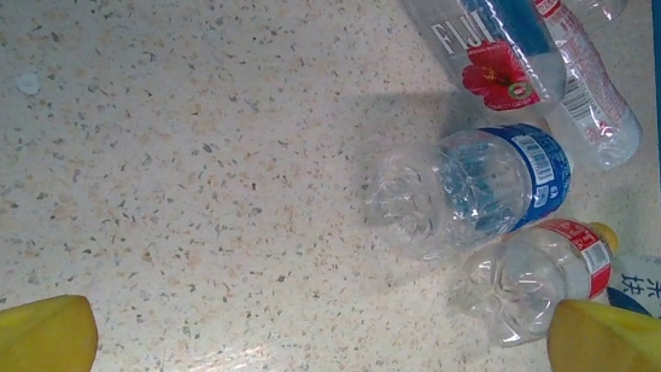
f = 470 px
**Question:** How far off is the Fiji bottle located at (483, 32) from the hand's fingertips (mm)? Digits only.
**Answer:** 221

**Question:** Is the blue-labelled bottle located at (490, 182) sitting left or right of the fingertips?
**Answer:** right

**Question:** How much does the wrist need to advance for the fingertips to be even with the blue-labelled bottle located at (490, 182) (mm)? Digits only.
**Answer:** 146

**Question:** Looking at this photo, what's the depth of the red-labelled bottle located at (543, 274) (mm)? Digits only.
**Answer:** 277

**Question:** Which direction and how far sideways to align the fingertips with the red-labelled bottle located at (543, 274) (mm)? Digits only. Count right as positive.
**Answer:** 133

